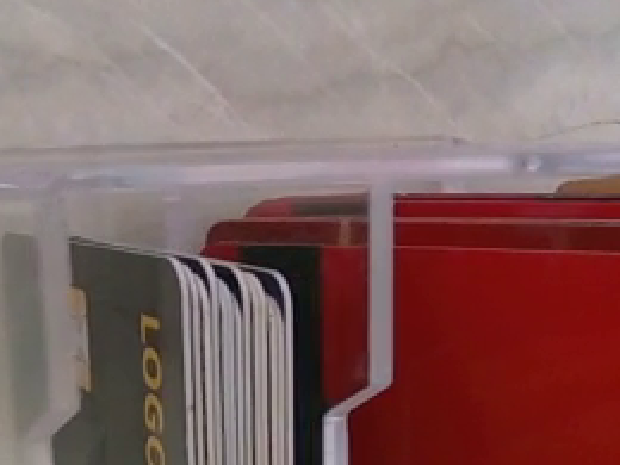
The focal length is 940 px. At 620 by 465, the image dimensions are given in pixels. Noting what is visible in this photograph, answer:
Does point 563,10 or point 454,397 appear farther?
point 563,10

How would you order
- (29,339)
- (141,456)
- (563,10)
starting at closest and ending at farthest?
(141,456) < (29,339) < (563,10)

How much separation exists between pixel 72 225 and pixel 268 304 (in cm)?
5.9

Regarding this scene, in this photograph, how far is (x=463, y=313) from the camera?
9.7cm

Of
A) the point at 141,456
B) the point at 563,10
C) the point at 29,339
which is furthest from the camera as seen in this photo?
the point at 563,10

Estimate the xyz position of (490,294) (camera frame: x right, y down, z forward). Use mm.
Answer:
(18, 6, 96)

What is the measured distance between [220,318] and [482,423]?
3.1 centimetres

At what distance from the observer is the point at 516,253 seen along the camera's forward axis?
3.72 inches

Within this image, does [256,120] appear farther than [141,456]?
Yes

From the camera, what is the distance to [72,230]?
13.4 cm

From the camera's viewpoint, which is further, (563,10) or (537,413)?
(563,10)

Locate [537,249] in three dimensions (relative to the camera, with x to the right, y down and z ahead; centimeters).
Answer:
(2.2, 0.2, 9.5)

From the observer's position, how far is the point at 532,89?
170 millimetres

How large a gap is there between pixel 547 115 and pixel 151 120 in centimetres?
7.2

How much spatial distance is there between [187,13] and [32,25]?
0.076 ft

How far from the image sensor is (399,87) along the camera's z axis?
157mm

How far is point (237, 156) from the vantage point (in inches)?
5.72

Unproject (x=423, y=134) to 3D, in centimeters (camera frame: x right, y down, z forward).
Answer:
(1.8, -1.6, 16.0)

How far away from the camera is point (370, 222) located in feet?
0.34

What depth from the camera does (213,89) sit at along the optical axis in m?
0.14

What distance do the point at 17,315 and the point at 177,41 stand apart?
4.7 cm

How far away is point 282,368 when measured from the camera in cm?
8.6

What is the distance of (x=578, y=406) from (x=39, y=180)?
0.260ft
